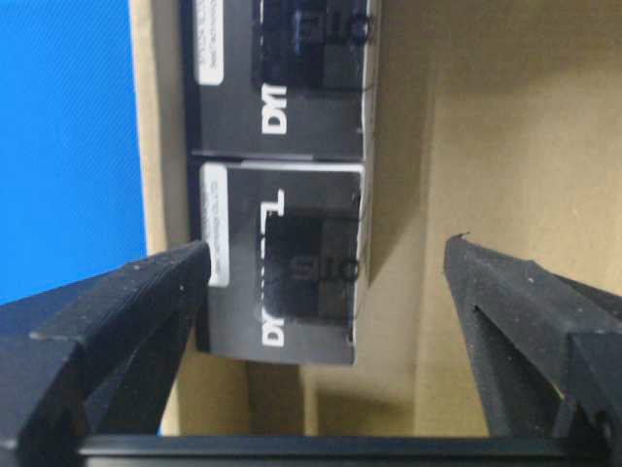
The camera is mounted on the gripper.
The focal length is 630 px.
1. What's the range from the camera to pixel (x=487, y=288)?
12.5 cm from the camera.
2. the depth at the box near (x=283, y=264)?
That's 17.7 cm.
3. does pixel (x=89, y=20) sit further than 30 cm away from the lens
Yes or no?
No
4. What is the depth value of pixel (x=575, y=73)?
Somewhere near 20.1 cm.
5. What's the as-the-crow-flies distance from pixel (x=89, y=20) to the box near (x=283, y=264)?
About 11.3 cm, straight-line.
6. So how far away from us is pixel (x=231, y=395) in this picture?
Close to 23.2 cm.
